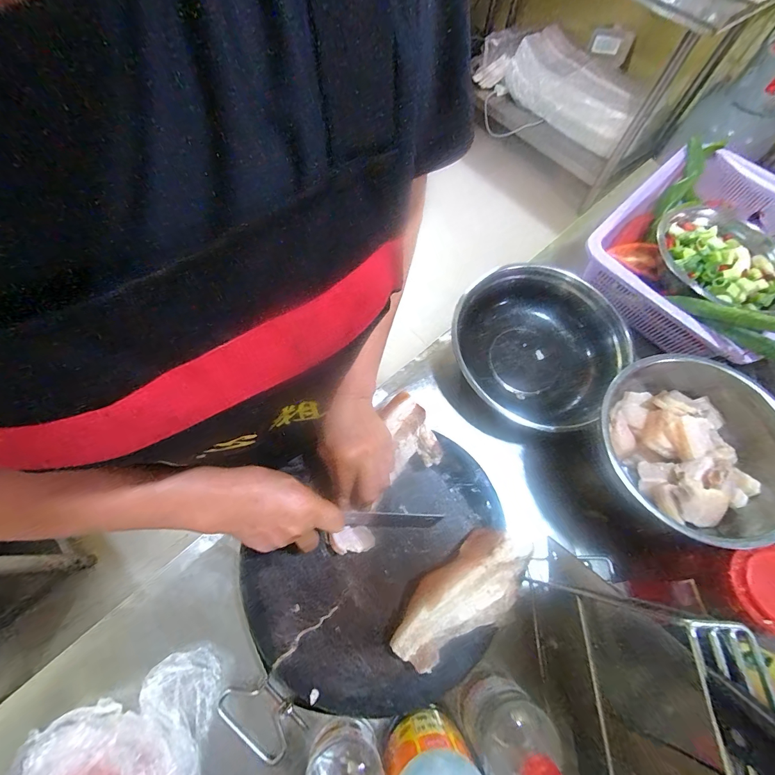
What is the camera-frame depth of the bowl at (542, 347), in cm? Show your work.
Edges: (453, 347), (634, 349)
Actual size across the line of sight ≈ 27.6 cm
Apparent size = √((634 - 453)² + (349 - 347)²) = 181 px
Focal length ≈ 360 px
Distance = focal length · actual size / apparent size = 360 · 27.6 / 181 = 54.9 cm
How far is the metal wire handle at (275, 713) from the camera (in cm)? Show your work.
Edges: (223, 690), (286, 753)
Actual size across the line of sight ≈ 9.7 cm
Apparent size = √((286 - 223)² + (753 - 690)²) = 89 px
Distance = focal length · actual size / apparent size = 360 · 9.7 / 89 = 39.2 cm
